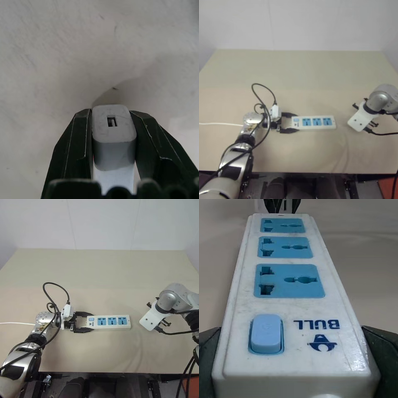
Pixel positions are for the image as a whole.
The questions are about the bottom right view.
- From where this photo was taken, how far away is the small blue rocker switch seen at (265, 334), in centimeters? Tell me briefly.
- Around 8.8 centimetres.
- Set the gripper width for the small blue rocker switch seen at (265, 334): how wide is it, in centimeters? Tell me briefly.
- Close to 1.3 centimetres.
